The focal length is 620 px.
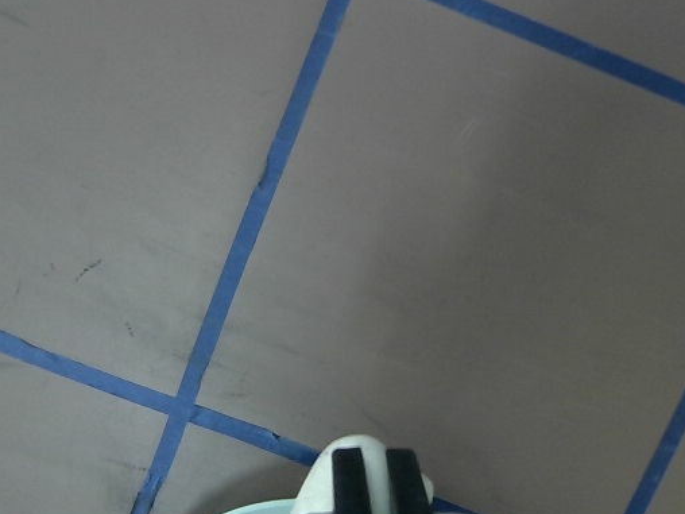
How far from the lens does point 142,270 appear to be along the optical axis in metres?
0.312

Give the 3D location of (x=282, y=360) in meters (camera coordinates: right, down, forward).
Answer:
(-0.031, 0.053, 0.317)

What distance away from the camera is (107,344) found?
315mm

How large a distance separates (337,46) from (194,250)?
0.399 ft

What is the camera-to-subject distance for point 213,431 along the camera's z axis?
12.62 inches

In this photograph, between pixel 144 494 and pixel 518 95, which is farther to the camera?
pixel 144 494

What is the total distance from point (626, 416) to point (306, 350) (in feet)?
0.546

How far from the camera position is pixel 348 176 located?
0.307 metres

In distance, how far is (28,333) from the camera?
0.315 metres

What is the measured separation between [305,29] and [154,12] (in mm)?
73

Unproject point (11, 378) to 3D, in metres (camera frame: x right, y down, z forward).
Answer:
(-0.171, 0.063, 0.317)

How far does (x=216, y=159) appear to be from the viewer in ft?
1.004

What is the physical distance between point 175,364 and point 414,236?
0.451 ft

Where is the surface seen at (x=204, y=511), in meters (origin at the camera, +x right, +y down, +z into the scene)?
(-0.073, 0.134, 0.325)

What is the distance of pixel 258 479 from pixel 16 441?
0.128 meters

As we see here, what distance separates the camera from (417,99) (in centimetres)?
30.4

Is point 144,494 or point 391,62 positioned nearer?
point 391,62

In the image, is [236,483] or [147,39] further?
[236,483]

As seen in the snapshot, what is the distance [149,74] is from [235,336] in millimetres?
136

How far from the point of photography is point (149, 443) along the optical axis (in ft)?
1.054

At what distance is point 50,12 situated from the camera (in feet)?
0.980
